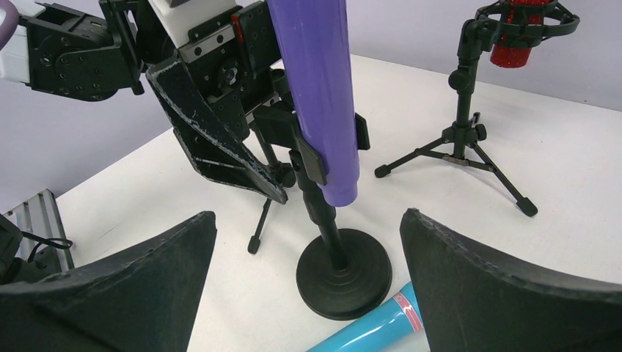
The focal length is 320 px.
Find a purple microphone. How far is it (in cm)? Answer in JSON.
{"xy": [309, 21], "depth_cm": 13.1}
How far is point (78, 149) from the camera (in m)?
0.660
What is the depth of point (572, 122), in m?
0.444
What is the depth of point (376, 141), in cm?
51.9
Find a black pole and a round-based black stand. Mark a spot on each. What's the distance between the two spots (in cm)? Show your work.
Black pole: at (323, 214), depth ≈ 28.0 cm
Round-based black stand: at (344, 292), depth ≈ 33.8 cm
Difference in the image plane ≈ 9.4 cm
Depth difference = 33.8 - 28.0 = 5.8 cm
Straight-line distance = sqrt(difference in the image plane^2 + depth difference^2) = sqrt(9.4^2 + 5.8^2) = 11.0 cm
